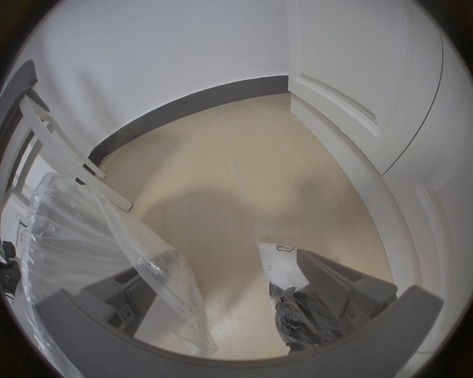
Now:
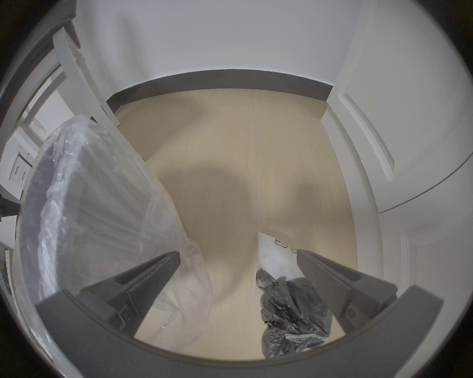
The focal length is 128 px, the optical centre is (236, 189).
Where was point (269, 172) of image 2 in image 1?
[253, 177]
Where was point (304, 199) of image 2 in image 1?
[298, 192]
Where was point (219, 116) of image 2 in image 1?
[192, 140]
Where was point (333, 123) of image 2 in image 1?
[302, 108]
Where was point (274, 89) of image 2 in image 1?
[237, 99]
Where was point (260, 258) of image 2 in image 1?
[265, 272]
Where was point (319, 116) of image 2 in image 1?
[287, 107]
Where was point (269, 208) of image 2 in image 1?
[263, 213]
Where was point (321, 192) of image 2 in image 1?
[313, 178]
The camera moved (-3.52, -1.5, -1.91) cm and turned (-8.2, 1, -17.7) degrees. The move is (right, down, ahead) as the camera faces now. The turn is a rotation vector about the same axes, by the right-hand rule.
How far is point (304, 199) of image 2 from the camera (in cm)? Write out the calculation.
Match in image 1: (298, 192)
Lens distortion: too large to triangulate
Estimated depth: about 28.0 cm
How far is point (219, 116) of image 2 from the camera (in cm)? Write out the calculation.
Match in image 1: (192, 140)
Lens distortion: too large to triangulate
Estimated depth: about 40.6 cm
